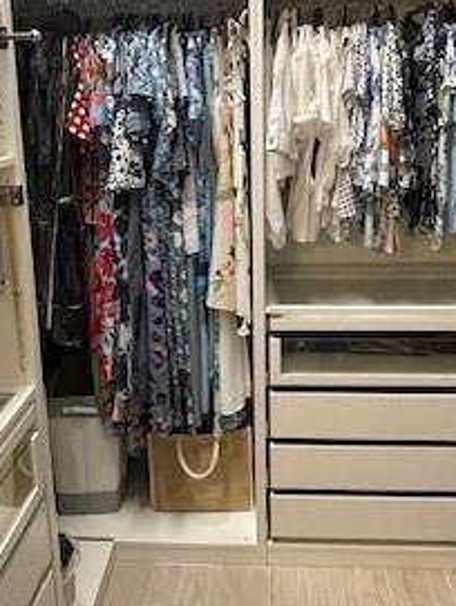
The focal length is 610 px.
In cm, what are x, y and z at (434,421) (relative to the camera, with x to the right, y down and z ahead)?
(61, 34, 186)

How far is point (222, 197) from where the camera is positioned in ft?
5.76

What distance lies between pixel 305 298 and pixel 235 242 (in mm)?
346

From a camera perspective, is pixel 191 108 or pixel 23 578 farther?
pixel 191 108

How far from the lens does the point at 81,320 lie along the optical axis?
1927 mm

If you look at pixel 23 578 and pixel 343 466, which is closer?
pixel 23 578

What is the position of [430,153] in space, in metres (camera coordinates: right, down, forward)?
(0.59, -0.44, 1.71)

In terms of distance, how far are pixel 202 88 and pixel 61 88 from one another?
1.34 ft

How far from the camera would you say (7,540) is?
126cm

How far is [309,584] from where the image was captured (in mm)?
1990

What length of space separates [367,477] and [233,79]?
126 cm

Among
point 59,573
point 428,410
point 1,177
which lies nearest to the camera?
point 1,177

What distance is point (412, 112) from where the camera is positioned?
5.56ft

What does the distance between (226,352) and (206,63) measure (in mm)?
870

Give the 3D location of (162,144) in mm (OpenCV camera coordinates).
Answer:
(-187, -457, 1663)

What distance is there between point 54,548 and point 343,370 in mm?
926

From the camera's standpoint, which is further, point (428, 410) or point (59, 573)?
point (428, 410)

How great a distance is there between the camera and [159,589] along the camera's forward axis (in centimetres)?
198

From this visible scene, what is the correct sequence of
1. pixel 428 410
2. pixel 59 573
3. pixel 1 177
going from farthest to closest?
1. pixel 428 410
2. pixel 59 573
3. pixel 1 177

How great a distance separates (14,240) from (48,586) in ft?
2.65

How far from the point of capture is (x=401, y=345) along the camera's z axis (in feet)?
6.44

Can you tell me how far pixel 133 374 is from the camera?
75.2 inches

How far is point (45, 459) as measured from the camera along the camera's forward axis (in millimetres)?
1463
